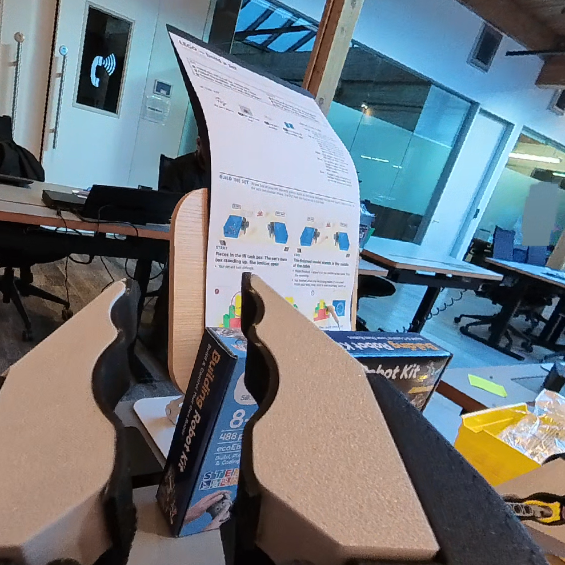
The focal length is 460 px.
Prompt: From where the camera sits, does pixel (433, 523) lie nearer than pixel (69, 210)?
Response: Yes.

Prompt: Need depth of pixel (19, 192) from the camera. Answer in cm. A rough figure will do. Reply in plain English.
Response: From the lens, pixel (19, 192) is about 169 centimetres away.

Prompt: What's the depth to pixel (207, 98)? Answer in cm. A rough figure will do. Reply in plain English.
Response: Along the camera's viewing axis, pixel (207, 98) is 53 centimetres out.

Prompt: How far is pixel (478, 354) from me, looking through this camera? Answer in cm. A rough figure will do. Reply in plain English.
Response: From the viewpoint of this photo, pixel (478, 354) is 445 centimetres away.

Prompt: Depth estimate for pixel (265, 296), please. Answer in cm. A rough figure will do. Reply in plain English.
Response: Looking through the camera, pixel (265, 296) is about 12 centimetres away.

Prompt: What's the range from the camera to pixel (487, 279)? Answer in cm. A rough figure will do. Reply in plain English.
Response: Pixel (487, 279) has a depth from the camera of 346 centimetres.

